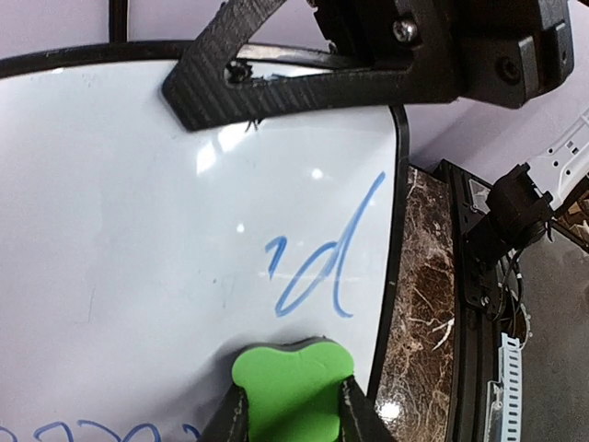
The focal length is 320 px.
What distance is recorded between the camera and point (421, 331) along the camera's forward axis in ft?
1.030

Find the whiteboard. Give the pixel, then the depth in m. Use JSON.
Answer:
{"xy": [120, 229], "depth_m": 0.075}

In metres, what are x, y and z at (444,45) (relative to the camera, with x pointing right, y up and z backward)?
(0.042, 0.047, -0.069)

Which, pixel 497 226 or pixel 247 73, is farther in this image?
pixel 497 226

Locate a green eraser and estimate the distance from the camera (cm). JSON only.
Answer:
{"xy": [293, 386], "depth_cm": 8.2}

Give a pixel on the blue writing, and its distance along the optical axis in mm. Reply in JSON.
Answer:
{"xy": [327, 254], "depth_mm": 98}

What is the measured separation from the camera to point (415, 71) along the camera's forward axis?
7.3 centimetres

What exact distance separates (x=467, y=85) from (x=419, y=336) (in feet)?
0.987

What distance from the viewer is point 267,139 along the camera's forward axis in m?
0.084

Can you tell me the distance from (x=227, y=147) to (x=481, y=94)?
0.073m

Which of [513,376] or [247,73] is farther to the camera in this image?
[513,376]

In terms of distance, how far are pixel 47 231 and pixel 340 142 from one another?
87 millimetres

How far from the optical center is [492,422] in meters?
0.254

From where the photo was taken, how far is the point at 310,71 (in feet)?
0.267

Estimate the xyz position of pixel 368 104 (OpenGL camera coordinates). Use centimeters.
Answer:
(2.2, 3.1, -7.8)

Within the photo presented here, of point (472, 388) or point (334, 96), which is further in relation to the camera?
point (472, 388)

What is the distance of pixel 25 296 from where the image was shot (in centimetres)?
6.8

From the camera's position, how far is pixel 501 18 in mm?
55

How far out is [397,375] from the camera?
0.909 feet

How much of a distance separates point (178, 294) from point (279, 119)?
0.185 ft
